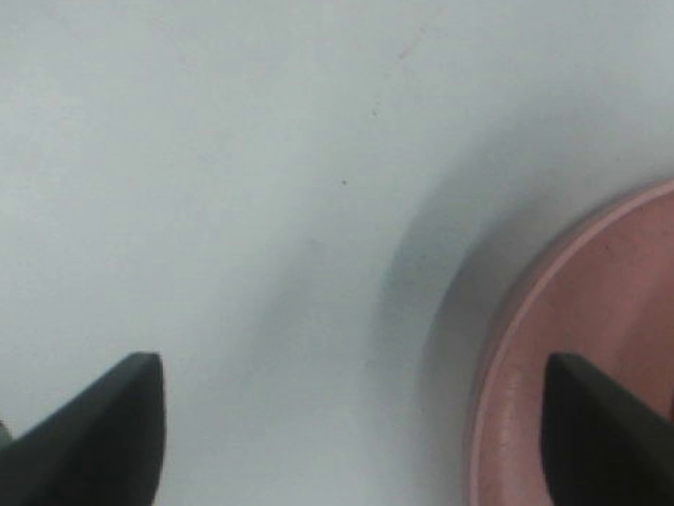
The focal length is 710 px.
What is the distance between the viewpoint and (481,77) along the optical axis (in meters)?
0.249

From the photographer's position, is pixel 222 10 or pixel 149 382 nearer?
pixel 149 382

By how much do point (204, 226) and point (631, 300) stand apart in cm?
15.7

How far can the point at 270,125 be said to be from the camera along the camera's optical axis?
0.237 metres

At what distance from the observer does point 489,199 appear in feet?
0.834

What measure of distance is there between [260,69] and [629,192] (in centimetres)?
14.3

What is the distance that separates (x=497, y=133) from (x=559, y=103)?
0.086 ft

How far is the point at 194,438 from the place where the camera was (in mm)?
242

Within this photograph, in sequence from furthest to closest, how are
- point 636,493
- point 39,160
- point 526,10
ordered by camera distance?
point 526,10 → point 39,160 → point 636,493

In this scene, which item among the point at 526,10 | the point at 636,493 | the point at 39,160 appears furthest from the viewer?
the point at 526,10

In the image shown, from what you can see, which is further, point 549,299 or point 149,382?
point 549,299

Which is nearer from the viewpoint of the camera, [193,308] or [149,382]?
[149,382]

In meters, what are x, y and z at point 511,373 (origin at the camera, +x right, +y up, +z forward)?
(0.062, -0.043, 0.254)

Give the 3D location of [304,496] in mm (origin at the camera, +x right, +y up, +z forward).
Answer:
(-11, -83, 251)

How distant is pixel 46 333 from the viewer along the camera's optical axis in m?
0.231

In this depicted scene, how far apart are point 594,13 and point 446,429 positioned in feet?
0.525

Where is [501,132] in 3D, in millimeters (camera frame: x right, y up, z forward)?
(59, 43, 252)

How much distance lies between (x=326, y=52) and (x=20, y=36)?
3.73 inches

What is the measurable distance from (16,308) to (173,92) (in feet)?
0.274

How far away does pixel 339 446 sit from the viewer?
0.825 feet

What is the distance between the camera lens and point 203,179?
0.769ft

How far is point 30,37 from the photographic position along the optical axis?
0.723ft

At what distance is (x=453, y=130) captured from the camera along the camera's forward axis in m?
0.249
